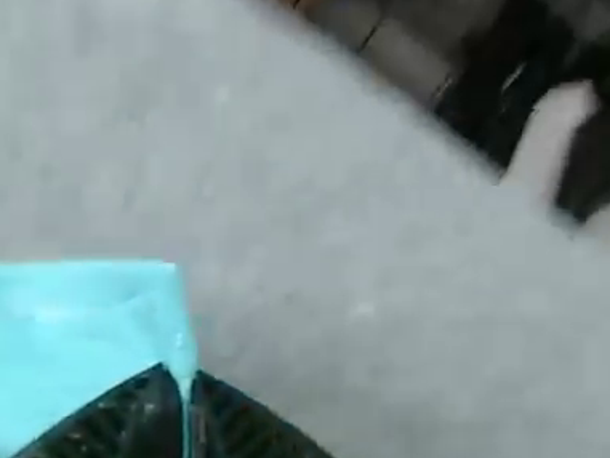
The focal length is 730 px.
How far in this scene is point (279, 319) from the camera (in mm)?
338

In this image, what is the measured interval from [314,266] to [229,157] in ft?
0.223

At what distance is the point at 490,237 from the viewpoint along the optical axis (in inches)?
15.40

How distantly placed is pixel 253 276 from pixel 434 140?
0.427 ft

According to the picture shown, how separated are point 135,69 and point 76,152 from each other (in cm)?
5.6

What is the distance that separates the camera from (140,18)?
1.220ft

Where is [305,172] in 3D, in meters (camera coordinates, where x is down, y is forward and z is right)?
(-0.028, 0.370, 0.000)

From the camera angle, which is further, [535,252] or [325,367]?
[535,252]

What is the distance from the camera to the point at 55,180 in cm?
32.5

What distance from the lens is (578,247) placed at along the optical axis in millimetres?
407

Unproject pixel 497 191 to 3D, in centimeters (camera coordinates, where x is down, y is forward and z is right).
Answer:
(-1.9, 40.3, 10.1)

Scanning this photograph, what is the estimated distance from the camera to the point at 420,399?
1.141ft

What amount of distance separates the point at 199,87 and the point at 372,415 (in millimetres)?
182

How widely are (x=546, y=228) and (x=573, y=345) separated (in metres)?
0.063

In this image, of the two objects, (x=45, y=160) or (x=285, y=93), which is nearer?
(x=45, y=160)

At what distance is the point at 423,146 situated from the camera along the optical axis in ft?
1.304

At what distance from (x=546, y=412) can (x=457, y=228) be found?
0.101 m

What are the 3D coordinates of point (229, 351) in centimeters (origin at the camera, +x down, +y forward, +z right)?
(5.5, 32.4, -3.4)

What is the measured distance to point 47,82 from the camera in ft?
1.124

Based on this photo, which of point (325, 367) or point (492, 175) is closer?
point (325, 367)

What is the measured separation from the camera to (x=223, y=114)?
0.367 metres
